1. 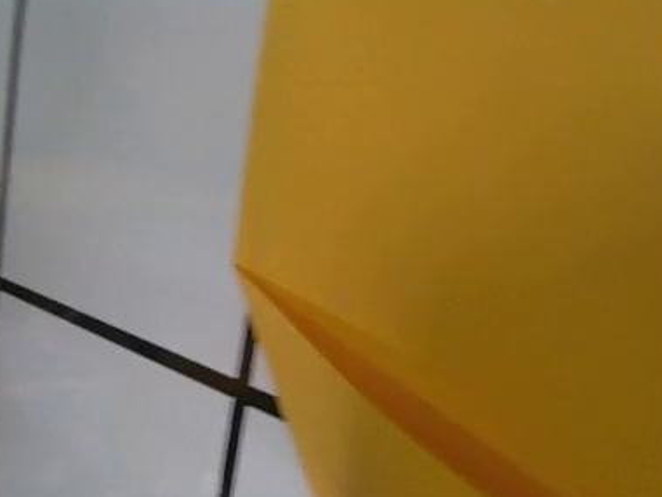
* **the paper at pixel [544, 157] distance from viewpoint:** 9.7 centimetres
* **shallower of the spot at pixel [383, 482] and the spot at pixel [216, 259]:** The spot at pixel [383, 482]
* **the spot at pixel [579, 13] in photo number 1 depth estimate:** 9.6 centimetres
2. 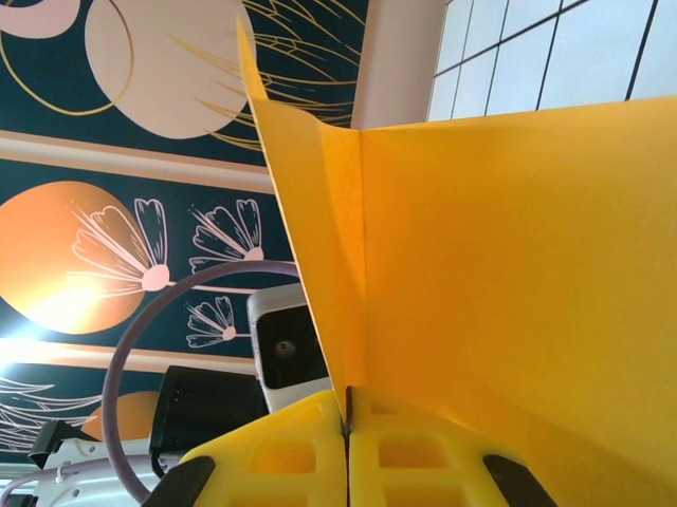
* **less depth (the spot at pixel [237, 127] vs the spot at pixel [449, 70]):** The spot at pixel [449, 70]
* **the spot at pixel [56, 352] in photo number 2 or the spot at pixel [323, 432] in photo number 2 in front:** The spot at pixel [323, 432] in photo number 2
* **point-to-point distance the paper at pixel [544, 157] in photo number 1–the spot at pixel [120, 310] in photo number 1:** 9.9 centimetres
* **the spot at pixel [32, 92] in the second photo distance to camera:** 63.1 centimetres
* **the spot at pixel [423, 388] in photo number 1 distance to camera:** 10.5 centimetres
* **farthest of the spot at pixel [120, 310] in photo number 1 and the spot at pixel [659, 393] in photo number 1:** The spot at pixel [120, 310] in photo number 1
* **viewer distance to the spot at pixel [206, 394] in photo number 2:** 25.9 centimetres
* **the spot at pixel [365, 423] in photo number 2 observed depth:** 7.3 centimetres
